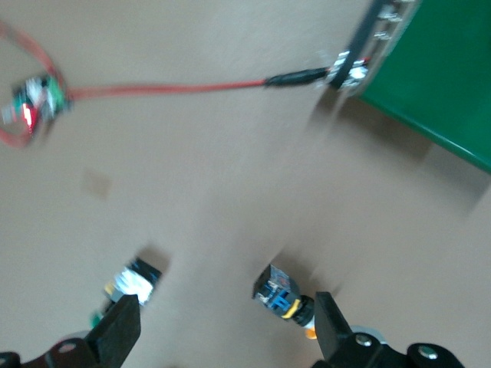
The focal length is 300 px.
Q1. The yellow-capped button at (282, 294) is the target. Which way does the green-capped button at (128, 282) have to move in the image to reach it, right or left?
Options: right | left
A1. right

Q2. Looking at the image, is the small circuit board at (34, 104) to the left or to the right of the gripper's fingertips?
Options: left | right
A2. left

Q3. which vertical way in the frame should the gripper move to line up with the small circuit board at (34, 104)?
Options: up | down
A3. up

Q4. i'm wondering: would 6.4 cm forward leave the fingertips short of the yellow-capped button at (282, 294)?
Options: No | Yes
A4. Yes

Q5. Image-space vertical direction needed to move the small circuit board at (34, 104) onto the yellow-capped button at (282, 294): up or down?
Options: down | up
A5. down

